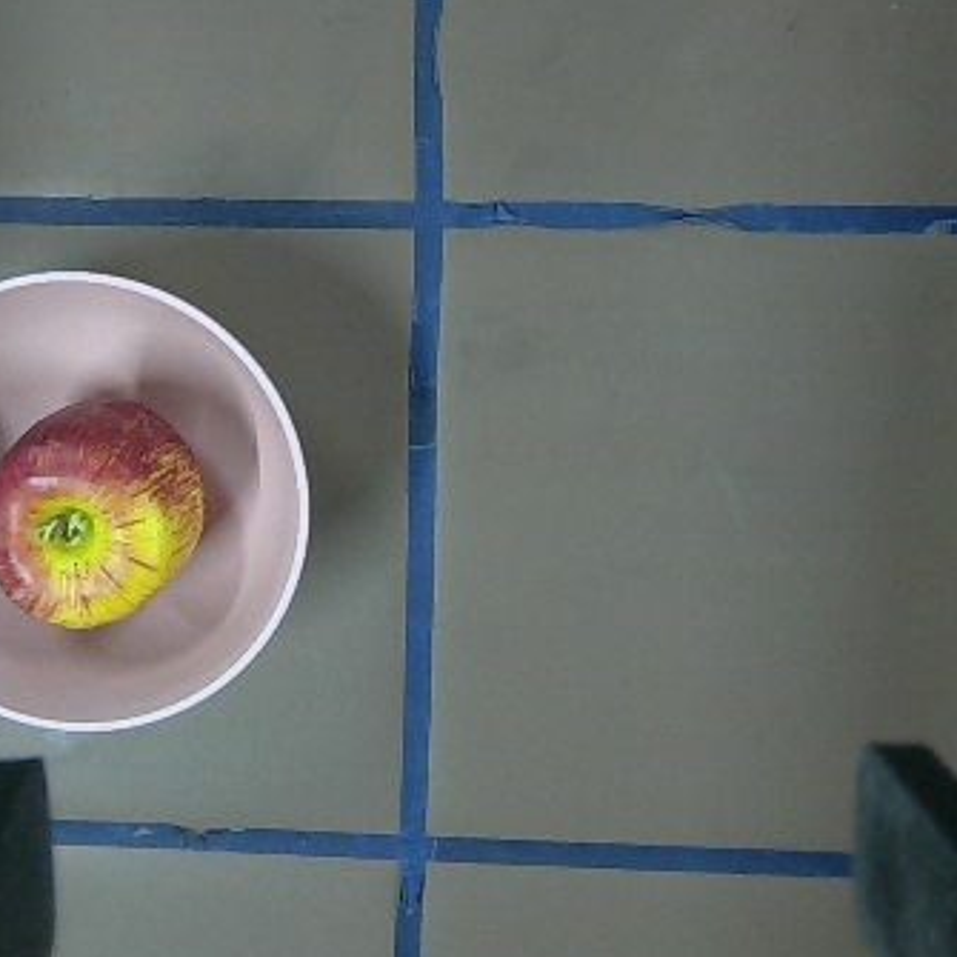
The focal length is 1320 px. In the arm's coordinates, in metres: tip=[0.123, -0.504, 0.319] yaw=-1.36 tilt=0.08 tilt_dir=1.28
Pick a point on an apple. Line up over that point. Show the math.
Apple: at (95, 515)
Spot straight below the gripper: (446, 418)
Offset right in the picture ≈ -0.110 m
Offset up in the picture ≈ -0.020 m
Picture right, in the arm's axes = (cos(yaw), sin(yaw)) = (cos(-1.36), sin(-1.36)) = (0.209, -0.978)
Picture up, in the arm's axes = (-sin(yaw), cos(yaw)) = (0.978, 0.209)
Move = offset right × picture right + offset up × picture up = -0.110 × (0.209, -0.978) + (-0.020) × (0.978, 0.209) = (-0.043, 0.103) m
New position = tip + move = (0.123, -0.504) + (-0.043, 0.103) = (0.080, -0.401) m
Distance to move = √((-0.043)² + 0.103²) = 0.112 m
Lined up to begin with (within 0.02 m)? 0.112 ≥ 0.02, so no
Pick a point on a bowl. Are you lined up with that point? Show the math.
Bowl: at (238, 475)
Spot straight below the gripper: (446, 418)
Offset right in the picture ≈ -0.076 m
Offset up in the picture ≈ -0.021 m
Picture right, in the arm's axes = (cos(yaw), sin(yaw)) = (cos(-1.36), sin(-1.36)) = (0.209, -0.978)
Picture up, in the arm's axes = (-sin(yaw), cos(yaw)) = (0.978, 0.209)
Move = offset right × picture right + offset up × picture up = -0.076 × (0.209, -0.978) + (-0.021) × (0.978, 0.209) = (-0.036, 0.070) m
New position = tip + move = (0.123, -0.504) + (-0.036, 0.070) = (0.087, -0.434) m
Distance to move = √((-0.036)² + 0.070²) = 0.079 m
Lined up (within 0.02 m)? 0.079 ≥ 0.02, so no
